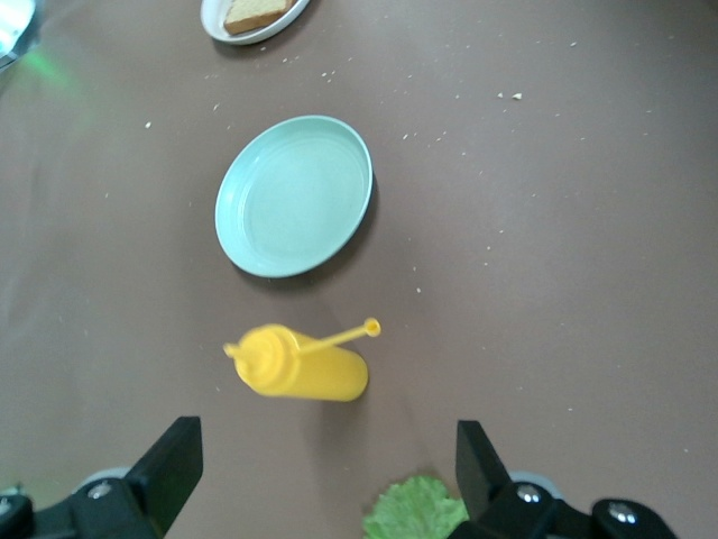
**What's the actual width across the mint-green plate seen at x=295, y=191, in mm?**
I'd put it at 197 millimetres.

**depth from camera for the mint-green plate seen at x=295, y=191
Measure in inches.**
The camera is 20.1 inches from the mint-green plate seen at x=295, y=191.

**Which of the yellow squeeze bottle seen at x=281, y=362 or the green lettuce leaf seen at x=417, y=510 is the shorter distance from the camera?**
The closer one is the yellow squeeze bottle.

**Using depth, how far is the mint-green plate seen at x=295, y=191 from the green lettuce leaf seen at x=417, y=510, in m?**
That's roughly 0.351 metres.

